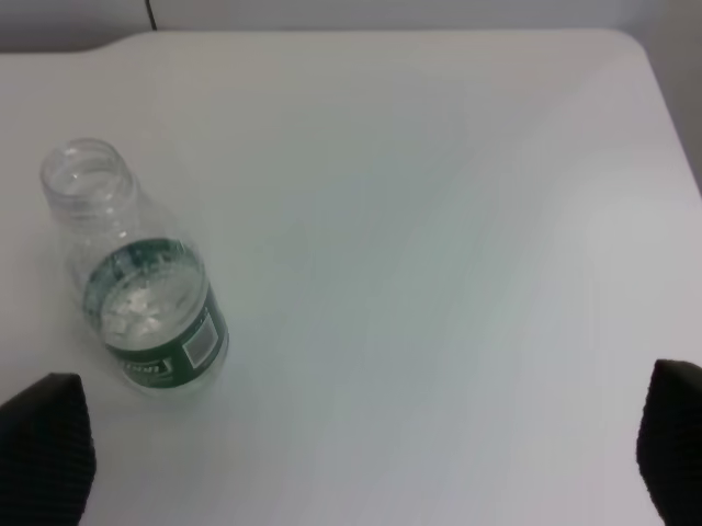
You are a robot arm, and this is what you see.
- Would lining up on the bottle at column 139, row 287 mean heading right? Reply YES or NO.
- NO.
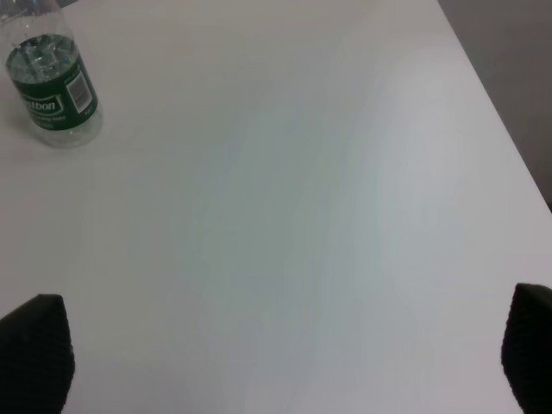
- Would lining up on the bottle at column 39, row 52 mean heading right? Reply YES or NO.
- NO.
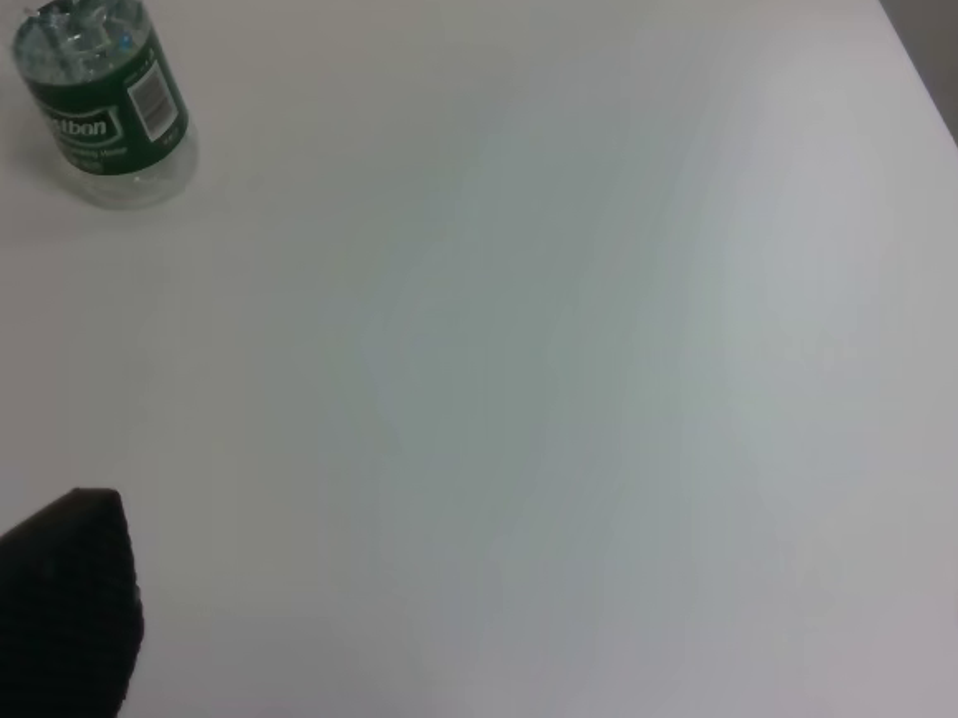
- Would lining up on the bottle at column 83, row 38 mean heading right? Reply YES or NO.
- NO.
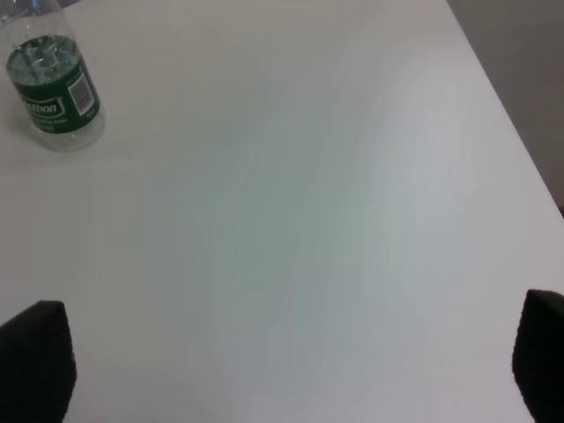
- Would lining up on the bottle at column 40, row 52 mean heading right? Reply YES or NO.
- NO.
